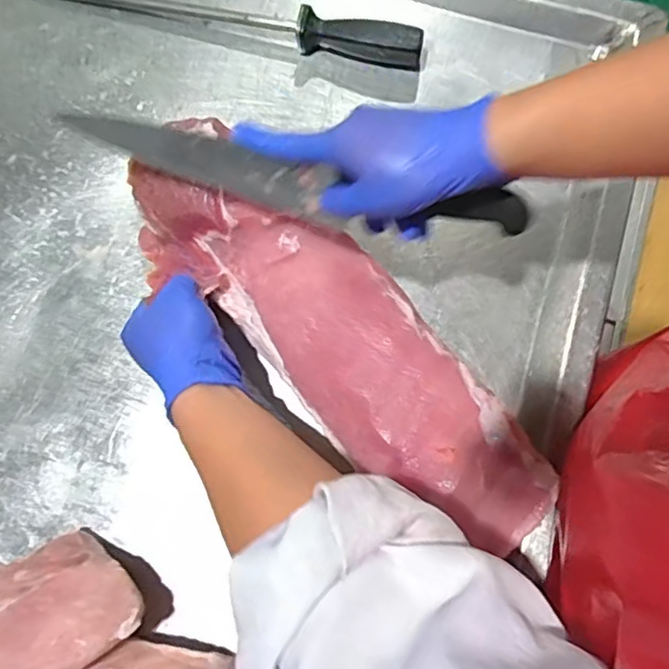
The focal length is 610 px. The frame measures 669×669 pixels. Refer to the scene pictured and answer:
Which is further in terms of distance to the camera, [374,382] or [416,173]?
[374,382]

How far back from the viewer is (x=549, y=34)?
0.601 m

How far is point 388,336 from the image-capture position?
47.9cm

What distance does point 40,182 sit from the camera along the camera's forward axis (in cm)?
58.8

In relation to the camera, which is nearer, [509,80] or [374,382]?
[374,382]

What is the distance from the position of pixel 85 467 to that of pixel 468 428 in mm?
329

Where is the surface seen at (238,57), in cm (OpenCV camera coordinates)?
(-9.6, -27.7, 61.0)

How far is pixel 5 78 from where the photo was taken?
0.610 meters

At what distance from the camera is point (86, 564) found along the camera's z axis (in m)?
0.469

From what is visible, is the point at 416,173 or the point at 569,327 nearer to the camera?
the point at 416,173

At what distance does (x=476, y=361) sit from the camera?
1.777 feet

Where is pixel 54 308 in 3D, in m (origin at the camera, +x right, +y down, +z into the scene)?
(-0.257, -0.024, 0.566)

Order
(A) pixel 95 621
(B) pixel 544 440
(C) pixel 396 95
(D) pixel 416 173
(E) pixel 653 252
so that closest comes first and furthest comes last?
(D) pixel 416 173 < (A) pixel 95 621 < (B) pixel 544 440 < (C) pixel 396 95 < (E) pixel 653 252

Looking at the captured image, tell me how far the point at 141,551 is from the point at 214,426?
0.207 m

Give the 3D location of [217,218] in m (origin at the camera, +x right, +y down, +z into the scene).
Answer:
(-0.096, -0.095, 0.502)

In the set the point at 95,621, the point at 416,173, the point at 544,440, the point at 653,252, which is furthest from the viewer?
the point at 653,252

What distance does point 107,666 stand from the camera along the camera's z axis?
0.457 m

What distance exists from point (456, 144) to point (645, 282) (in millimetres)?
1197

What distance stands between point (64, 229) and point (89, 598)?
1.077ft

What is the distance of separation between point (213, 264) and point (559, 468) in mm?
334

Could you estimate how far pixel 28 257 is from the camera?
1.883 feet

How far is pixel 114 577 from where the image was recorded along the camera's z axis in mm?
466

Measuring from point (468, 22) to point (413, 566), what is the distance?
0.532 m
